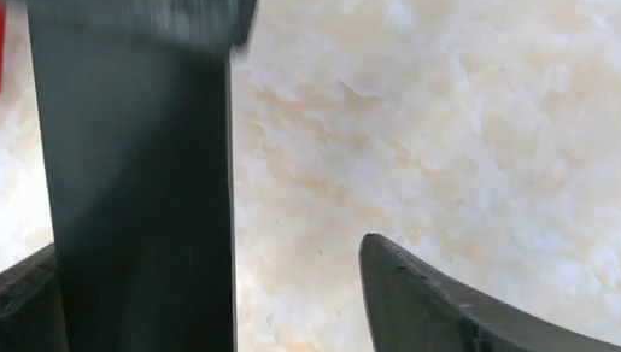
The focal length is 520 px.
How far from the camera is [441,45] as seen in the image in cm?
31.3

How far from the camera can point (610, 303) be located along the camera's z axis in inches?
11.57

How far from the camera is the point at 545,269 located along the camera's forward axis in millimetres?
298

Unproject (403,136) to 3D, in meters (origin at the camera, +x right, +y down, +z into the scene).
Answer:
(0.052, -0.023, 0.310)

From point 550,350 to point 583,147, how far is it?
0.255m

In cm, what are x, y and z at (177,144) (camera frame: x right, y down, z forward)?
(-2.5, -0.6, 9.7)

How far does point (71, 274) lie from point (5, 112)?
0.289 m

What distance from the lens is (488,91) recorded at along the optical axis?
30.8cm

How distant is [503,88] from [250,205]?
0.520 ft

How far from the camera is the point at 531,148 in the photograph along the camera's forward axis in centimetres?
30.4

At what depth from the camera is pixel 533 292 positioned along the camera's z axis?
297 mm

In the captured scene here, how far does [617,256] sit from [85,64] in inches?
11.54

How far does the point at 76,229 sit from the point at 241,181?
0.706 feet

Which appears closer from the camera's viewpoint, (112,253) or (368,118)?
(112,253)

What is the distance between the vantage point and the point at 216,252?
10.7 centimetres

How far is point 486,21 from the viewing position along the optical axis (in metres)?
0.312

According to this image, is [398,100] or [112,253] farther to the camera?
[398,100]

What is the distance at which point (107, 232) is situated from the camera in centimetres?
10.1

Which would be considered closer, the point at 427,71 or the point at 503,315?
the point at 503,315

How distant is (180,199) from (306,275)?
0.215m

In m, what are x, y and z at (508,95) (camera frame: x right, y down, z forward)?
(0.109, -0.045, 0.307)
